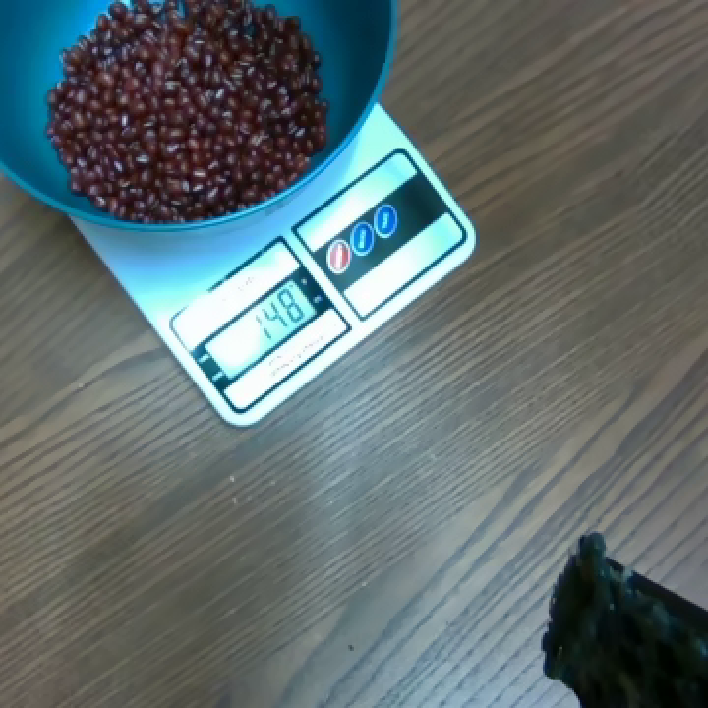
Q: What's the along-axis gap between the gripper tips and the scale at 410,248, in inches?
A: 9.0 in
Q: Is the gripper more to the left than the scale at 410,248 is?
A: yes
